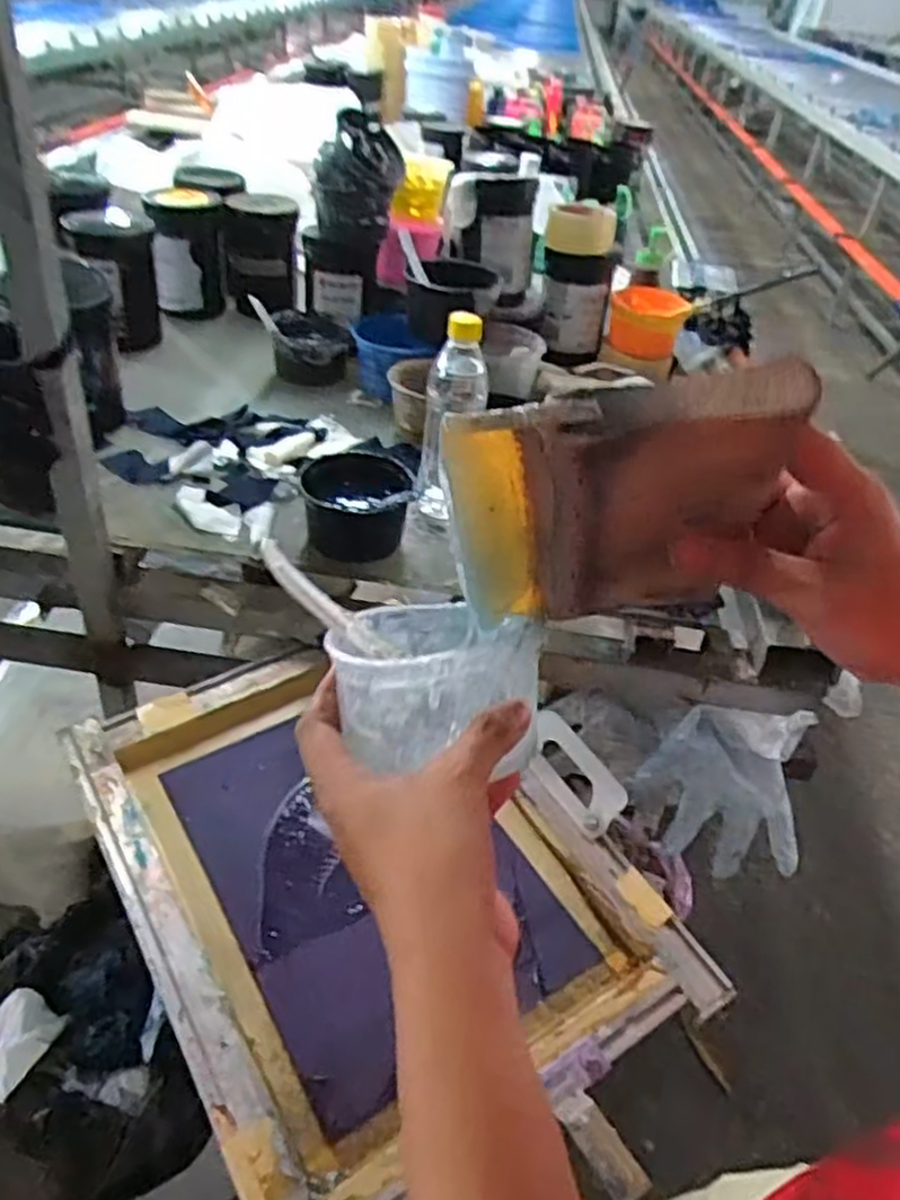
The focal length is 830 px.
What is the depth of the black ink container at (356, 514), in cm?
83.4
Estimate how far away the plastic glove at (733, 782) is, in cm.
80.8
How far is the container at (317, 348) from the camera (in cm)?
111.3
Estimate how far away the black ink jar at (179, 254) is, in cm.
118.8
